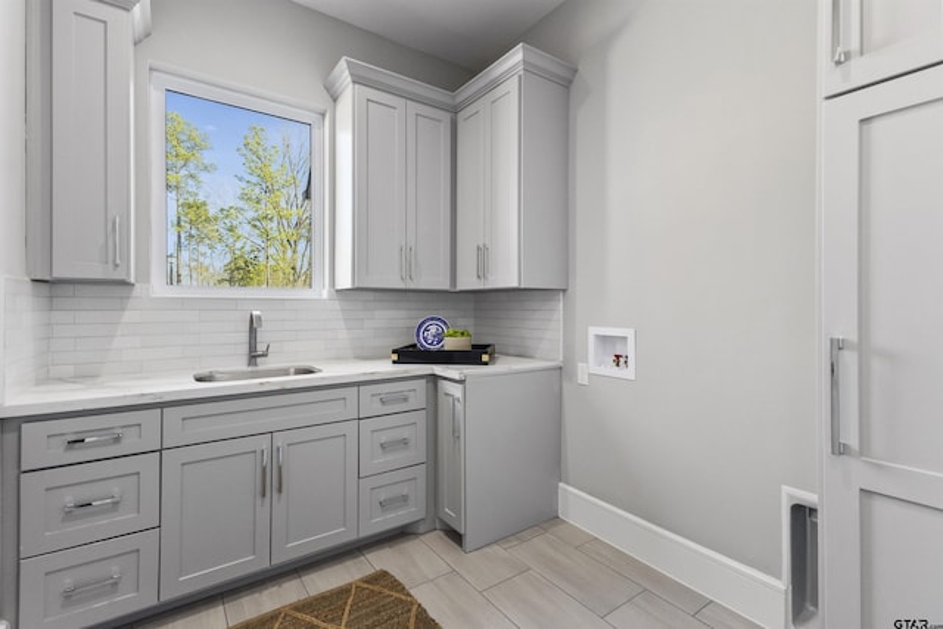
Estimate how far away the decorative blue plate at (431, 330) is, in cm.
288.7
